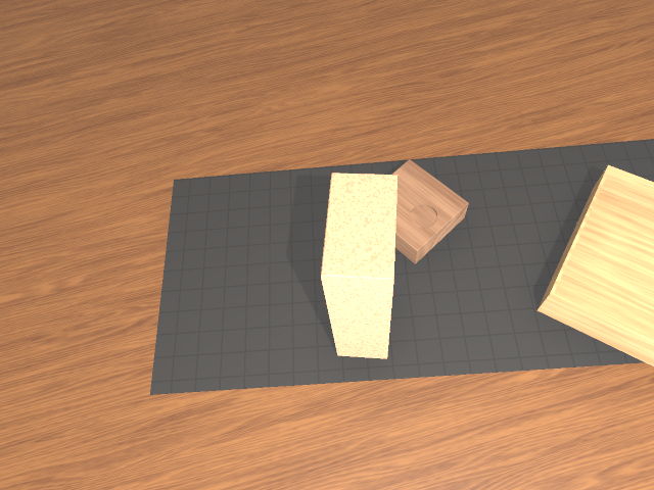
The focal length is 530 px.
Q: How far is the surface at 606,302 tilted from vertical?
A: 90 degrees
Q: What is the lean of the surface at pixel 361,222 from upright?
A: 90 degrees
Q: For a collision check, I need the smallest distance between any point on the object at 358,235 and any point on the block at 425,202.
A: 3.3 cm
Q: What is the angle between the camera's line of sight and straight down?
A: 28 degrees
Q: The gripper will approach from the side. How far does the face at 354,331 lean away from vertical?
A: 0 degrees
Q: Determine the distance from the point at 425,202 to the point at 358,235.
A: 22.0 cm
